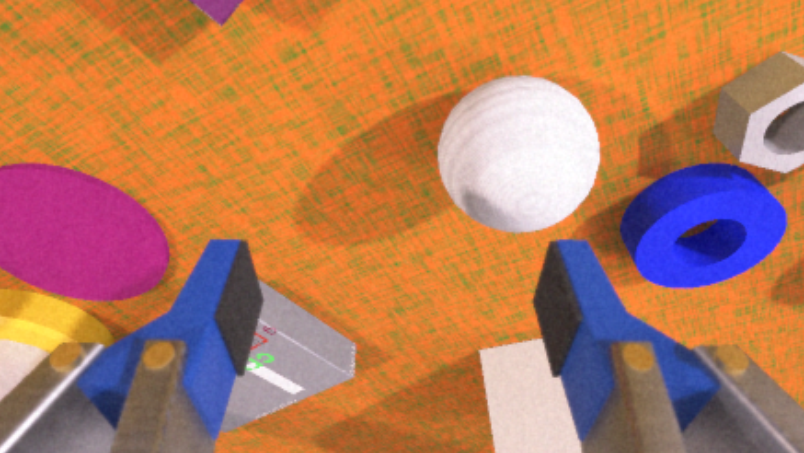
| remaining stroke from the gripper tips to the box @ 536,442 | 4.0 cm. |
| the coaster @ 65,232 distance from fingertips | 20.6 cm. |
| the nut L/R of the fingertips | Right. |
| fingertip-to-ball @ 517,153 distance | 6.2 cm. |
| the roll of tape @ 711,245 range from camera | 23.5 cm. |
| fingertips → the spot at 328,431 | 33.3 cm. |
| gap fingertips the spot at 138,183 | 16.4 cm. |
